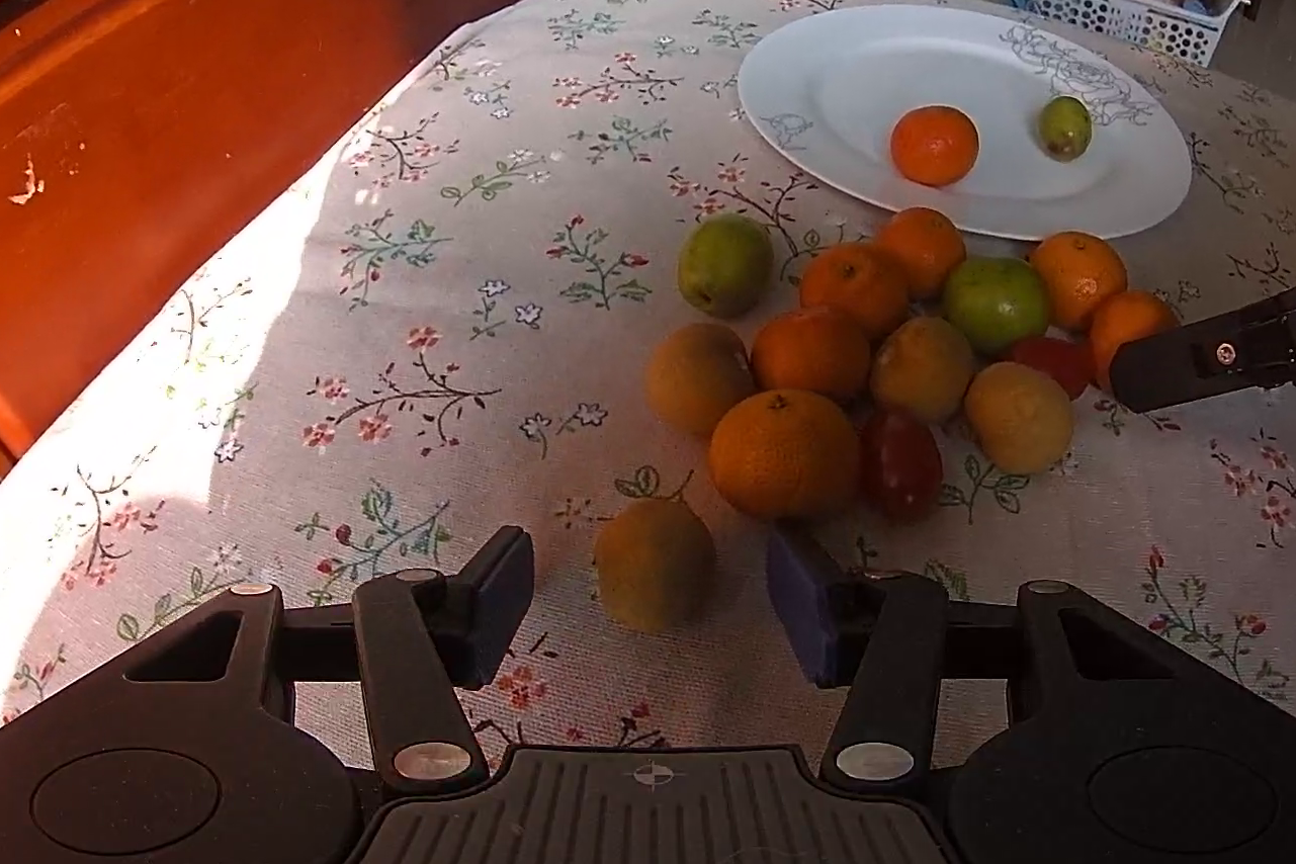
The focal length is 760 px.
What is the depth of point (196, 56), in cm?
24.7
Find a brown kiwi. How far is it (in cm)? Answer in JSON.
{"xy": [655, 563], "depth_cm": 14.7}
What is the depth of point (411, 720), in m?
0.067
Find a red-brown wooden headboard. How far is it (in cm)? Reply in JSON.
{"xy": [148, 64], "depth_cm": 22.6}
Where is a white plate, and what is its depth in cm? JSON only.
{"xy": [807, 86], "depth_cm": 31.4}
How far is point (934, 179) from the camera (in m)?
0.252
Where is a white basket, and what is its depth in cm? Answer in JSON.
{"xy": [1131, 9], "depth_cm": 98.0}
